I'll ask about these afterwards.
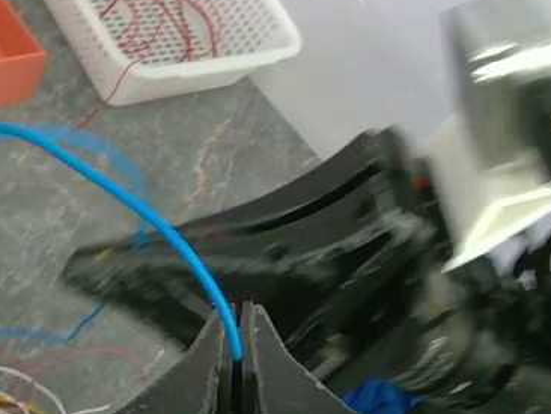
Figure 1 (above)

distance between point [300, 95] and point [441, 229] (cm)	64.2
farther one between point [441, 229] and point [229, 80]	point [229, 80]
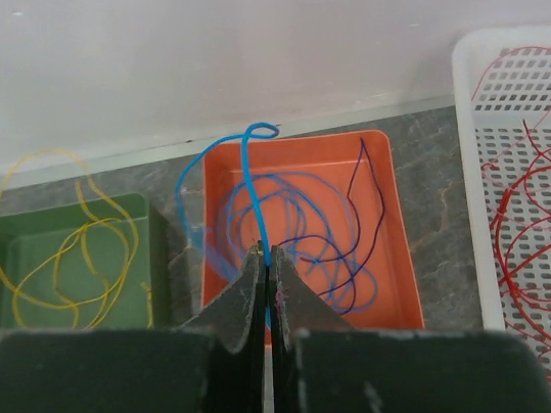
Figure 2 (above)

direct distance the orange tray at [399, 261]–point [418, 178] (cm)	10.8
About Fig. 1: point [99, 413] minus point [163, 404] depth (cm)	39.2
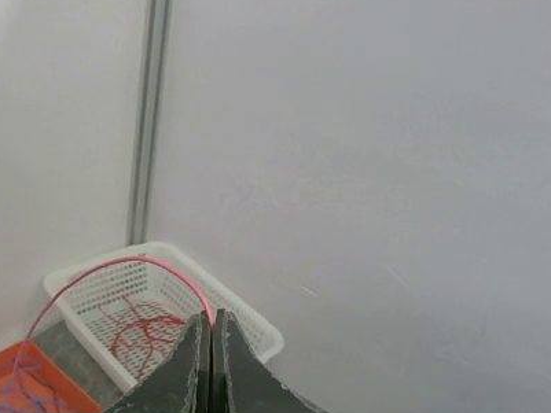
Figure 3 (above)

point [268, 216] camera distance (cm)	87.9
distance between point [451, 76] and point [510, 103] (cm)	7.5
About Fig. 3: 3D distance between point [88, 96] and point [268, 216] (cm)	33.5
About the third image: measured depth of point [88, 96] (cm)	80.9
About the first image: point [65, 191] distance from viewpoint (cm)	56.0
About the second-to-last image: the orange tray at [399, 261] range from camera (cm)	37.6
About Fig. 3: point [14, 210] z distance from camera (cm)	76.3
